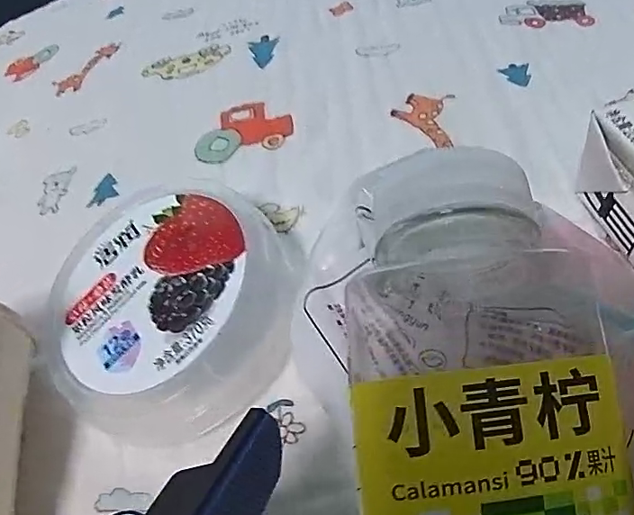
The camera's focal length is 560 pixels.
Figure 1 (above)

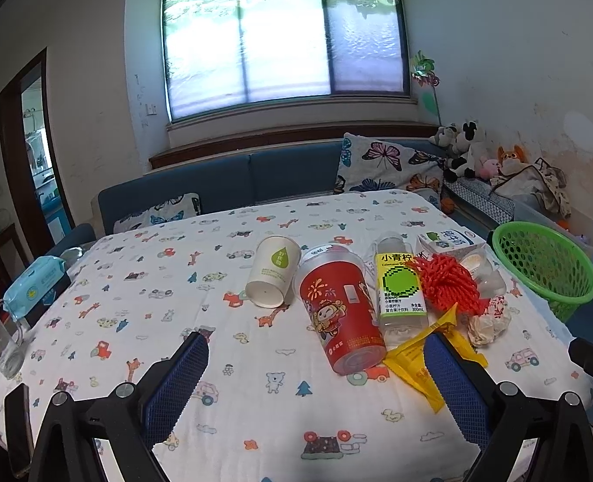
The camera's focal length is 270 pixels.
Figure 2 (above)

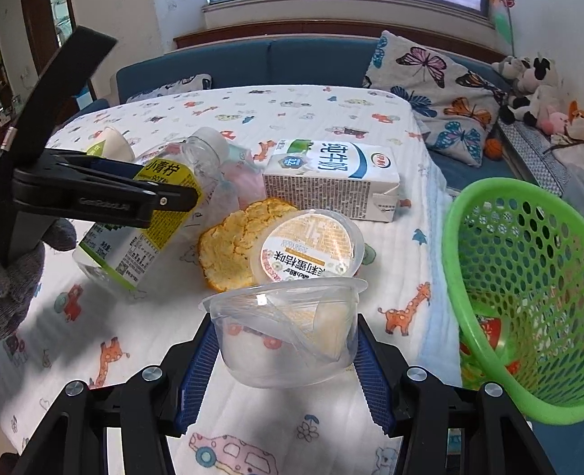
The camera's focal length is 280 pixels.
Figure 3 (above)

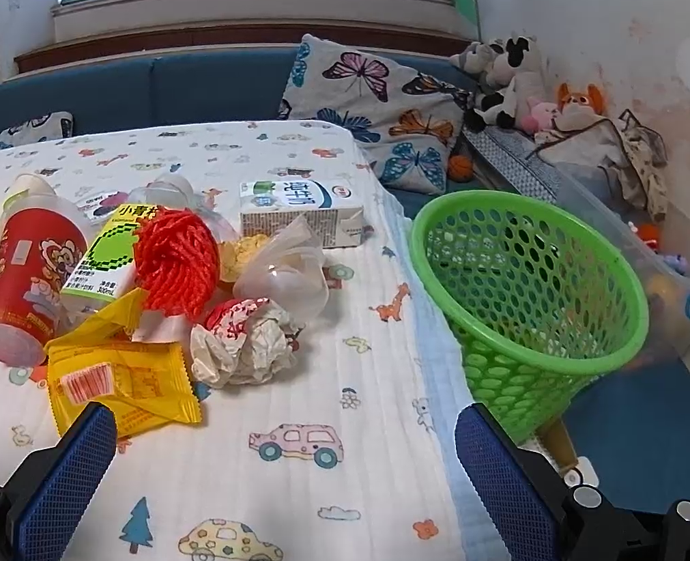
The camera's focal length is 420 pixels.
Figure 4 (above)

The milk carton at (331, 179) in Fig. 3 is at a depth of 20.5 cm.
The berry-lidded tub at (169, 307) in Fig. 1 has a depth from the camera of 16.5 cm.
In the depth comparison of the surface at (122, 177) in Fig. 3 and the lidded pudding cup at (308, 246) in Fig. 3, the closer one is the surface at (122, 177) in Fig. 3.
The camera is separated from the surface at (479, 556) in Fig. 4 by 17.7 cm.
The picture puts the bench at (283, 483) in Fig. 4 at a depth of 20.4 cm.
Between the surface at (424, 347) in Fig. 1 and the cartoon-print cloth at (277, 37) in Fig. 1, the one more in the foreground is the surface at (424, 347) in Fig. 1.
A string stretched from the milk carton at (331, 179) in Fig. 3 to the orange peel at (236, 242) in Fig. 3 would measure 8.4 cm.
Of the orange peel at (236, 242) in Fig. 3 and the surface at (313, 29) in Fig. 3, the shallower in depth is the orange peel at (236, 242) in Fig. 3.
